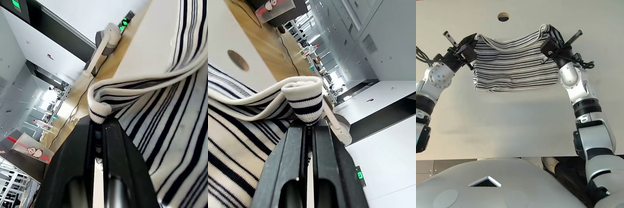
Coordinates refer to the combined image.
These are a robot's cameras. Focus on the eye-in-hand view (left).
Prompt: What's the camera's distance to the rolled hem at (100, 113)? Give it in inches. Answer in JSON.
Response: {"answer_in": 3.0}

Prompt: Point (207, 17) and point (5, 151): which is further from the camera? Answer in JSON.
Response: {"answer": "point (5, 151)"}

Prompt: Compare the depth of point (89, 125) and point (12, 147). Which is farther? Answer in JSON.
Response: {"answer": "point (12, 147)"}

